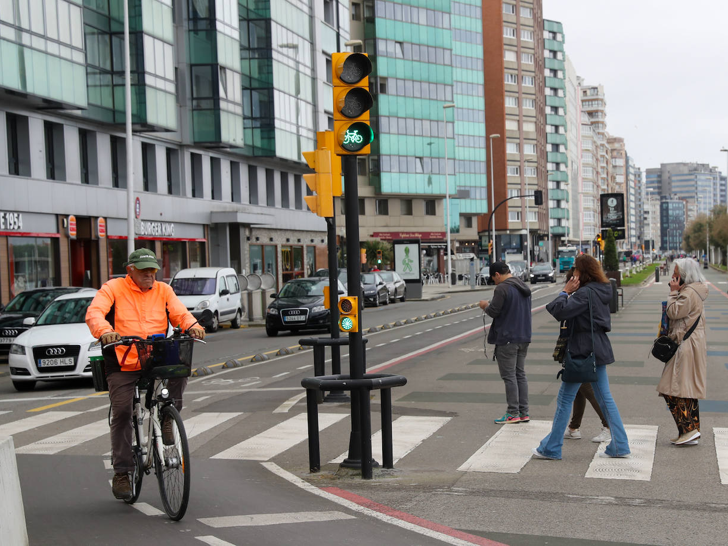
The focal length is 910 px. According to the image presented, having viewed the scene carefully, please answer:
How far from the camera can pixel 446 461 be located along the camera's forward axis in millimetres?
8116

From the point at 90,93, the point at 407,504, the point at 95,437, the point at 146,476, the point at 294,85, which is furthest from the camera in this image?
the point at 294,85

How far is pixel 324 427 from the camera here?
10022mm

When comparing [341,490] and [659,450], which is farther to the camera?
[659,450]

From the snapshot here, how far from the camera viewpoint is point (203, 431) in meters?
9.98

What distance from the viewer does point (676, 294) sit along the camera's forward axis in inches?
337

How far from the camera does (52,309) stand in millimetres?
15946

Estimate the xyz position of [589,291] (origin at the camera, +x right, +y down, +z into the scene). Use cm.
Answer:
(200, 16, 801)

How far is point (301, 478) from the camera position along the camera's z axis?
748cm

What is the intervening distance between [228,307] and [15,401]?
15.4 m

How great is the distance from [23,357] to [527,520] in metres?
10.5

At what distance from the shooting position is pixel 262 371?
1604 cm

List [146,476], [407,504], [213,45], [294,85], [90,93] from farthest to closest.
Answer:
[294,85] → [213,45] → [90,93] → [146,476] → [407,504]

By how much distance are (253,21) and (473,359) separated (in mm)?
34757

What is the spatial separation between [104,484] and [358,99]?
150 inches

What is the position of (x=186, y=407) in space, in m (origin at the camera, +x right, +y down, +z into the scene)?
(-2.31, 1.75, 11.86)

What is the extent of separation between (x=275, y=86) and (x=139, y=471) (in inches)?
1693

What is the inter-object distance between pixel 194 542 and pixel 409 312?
28859 millimetres

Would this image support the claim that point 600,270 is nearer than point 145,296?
No

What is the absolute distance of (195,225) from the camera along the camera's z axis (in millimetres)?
42354

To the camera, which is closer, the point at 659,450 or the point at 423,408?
the point at 659,450

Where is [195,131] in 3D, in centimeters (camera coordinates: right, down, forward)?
(-771, -647, 4157)

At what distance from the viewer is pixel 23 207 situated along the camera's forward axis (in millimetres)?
30147
